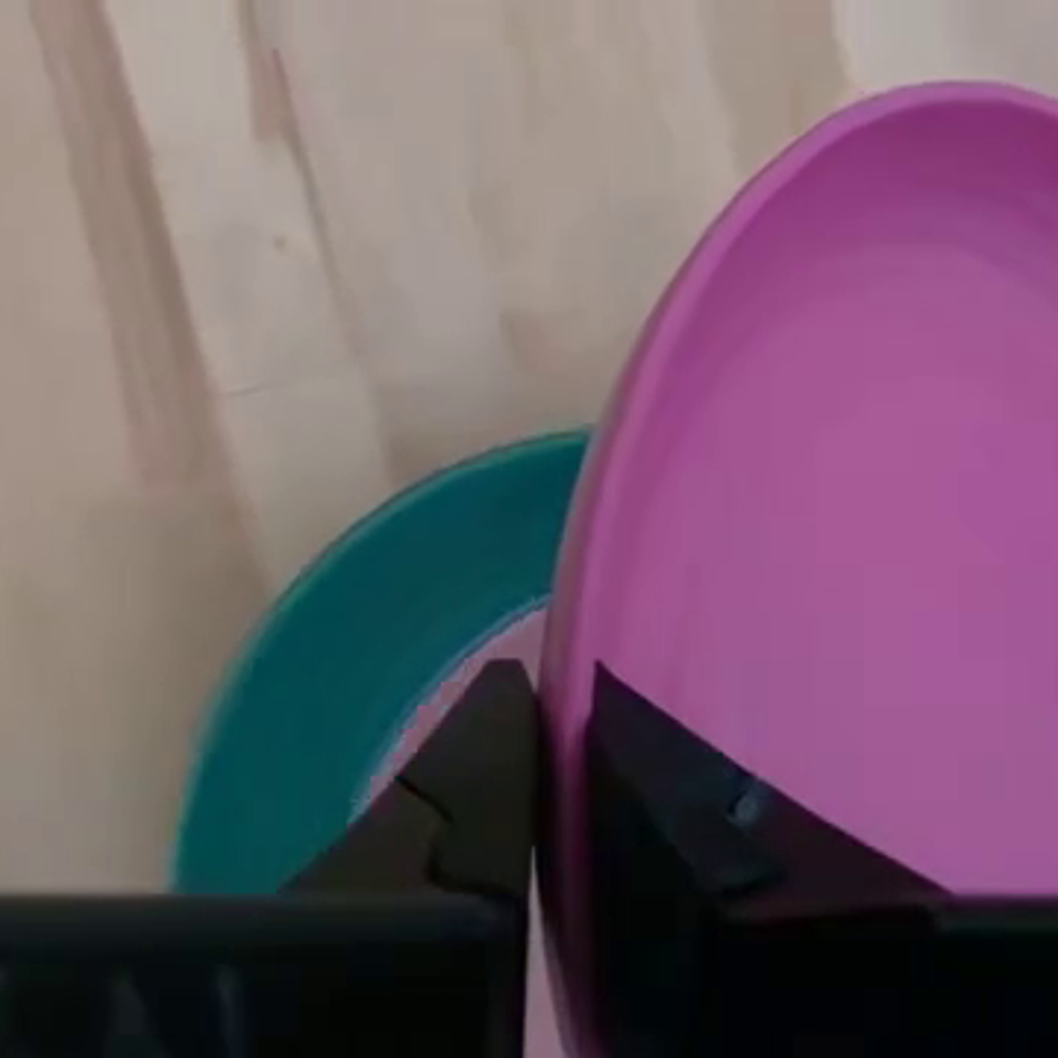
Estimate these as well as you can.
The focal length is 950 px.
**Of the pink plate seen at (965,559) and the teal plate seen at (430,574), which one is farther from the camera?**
The more distant is the teal plate.

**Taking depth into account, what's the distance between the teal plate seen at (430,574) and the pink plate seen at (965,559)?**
Approximately 14.0cm.

